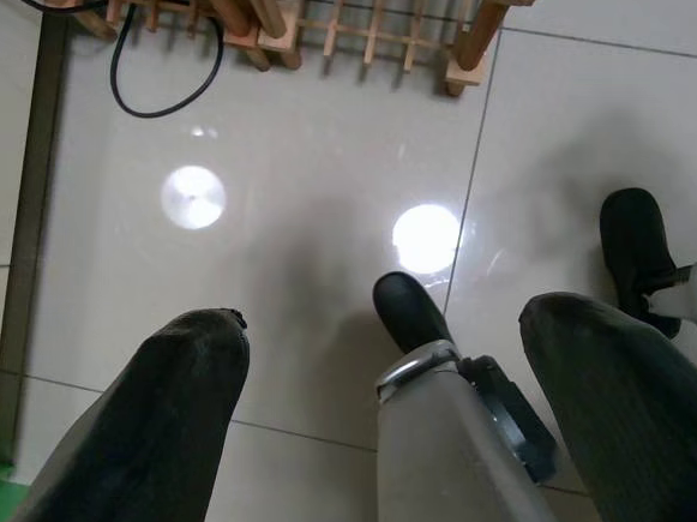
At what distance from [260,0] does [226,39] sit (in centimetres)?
12.2

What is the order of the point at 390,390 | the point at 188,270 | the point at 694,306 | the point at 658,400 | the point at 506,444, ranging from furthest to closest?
1. the point at 188,270
2. the point at 694,306
3. the point at 390,390
4. the point at 506,444
5. the point at 658,400

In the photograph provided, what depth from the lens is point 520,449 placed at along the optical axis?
0.807ft

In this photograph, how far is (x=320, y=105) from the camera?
0.65m

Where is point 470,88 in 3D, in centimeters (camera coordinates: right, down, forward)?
(15.9, -22.4, 63.6)

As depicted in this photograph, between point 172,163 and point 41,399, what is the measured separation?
393 millimetres

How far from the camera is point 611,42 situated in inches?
24.47

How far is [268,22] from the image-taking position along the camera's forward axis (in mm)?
555

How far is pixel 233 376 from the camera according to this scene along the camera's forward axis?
89mm

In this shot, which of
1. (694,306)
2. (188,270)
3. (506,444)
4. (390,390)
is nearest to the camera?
(506,444)

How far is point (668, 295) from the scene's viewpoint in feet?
1.87

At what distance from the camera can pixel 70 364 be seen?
68.8 centimetres

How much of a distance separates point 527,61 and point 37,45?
23.09 inches

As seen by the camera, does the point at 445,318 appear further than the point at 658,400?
Yes

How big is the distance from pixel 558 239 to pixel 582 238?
0.102ft

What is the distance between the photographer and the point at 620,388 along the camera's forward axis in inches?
2.72

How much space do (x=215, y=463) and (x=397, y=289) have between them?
1.871 feet

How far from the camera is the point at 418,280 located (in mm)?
663

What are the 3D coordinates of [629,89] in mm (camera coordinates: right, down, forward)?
(359, -219, 623)

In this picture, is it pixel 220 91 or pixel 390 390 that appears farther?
pixel 220 91

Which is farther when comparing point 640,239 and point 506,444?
point 640,239

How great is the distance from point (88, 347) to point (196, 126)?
348mm

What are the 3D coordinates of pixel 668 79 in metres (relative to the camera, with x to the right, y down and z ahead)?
(0.406, -0.230, 0.618)
